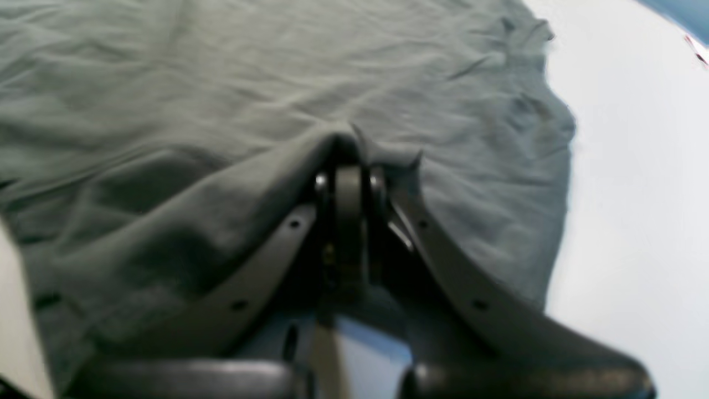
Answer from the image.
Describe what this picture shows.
A black gripper is holding up a fold of grey-green cloth that is spread over a white surface.
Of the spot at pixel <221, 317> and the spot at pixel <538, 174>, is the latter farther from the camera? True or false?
True.
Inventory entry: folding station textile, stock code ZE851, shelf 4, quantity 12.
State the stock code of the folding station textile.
The stock code is ZE851.
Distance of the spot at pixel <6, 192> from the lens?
10.3 cm.
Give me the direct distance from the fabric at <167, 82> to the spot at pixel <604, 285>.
25.1 cm.
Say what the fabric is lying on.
a white surface
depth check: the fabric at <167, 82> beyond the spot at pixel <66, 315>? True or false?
True.
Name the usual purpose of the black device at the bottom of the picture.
gripping and picking up objects
